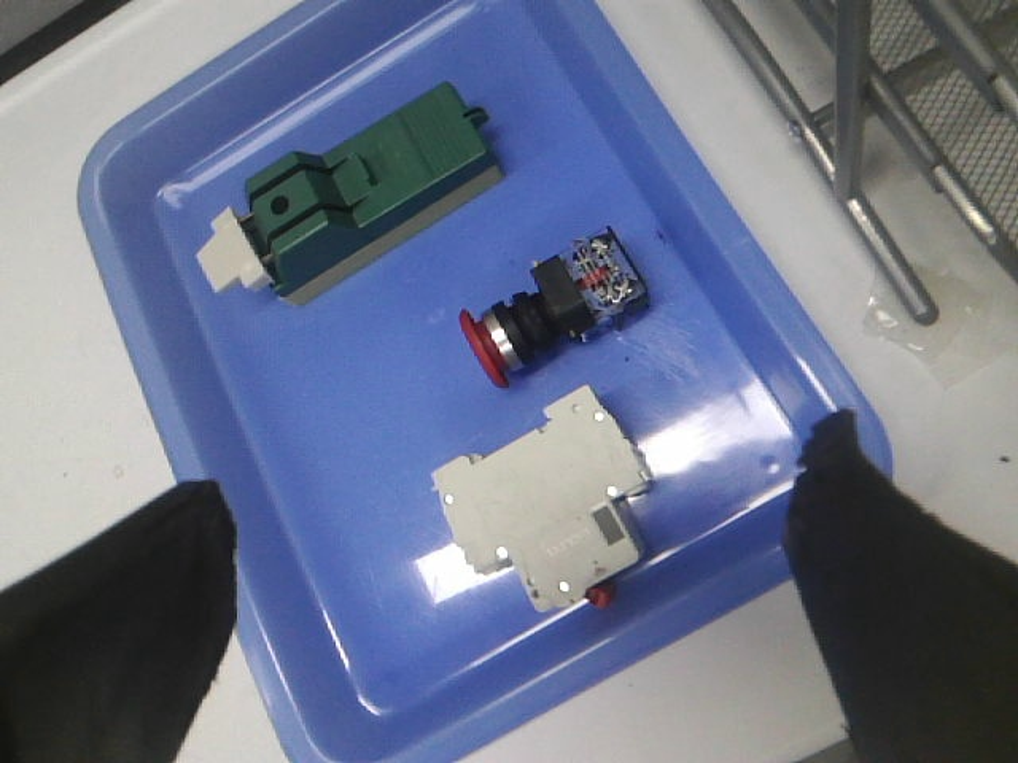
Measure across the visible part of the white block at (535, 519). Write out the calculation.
Physical size ≈ 7.7 cm
Edge pixels: (466, 559), (643, 458)
Size in pixels = √((643 - 466)² + (559 - 458)²) = 204 px
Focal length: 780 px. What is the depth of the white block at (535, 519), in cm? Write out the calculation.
Depth = focal length · physical size / size in pixels = 780 · 7.7 / 204 = 29.4 cm
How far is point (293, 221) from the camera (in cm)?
33.5
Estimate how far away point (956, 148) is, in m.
0.319
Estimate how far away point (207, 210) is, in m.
0.401
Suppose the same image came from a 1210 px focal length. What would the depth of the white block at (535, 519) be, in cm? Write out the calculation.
Depth = focal length · physical size / size in pixels = 1210 · 7.7 / 204 = 45.7 cm
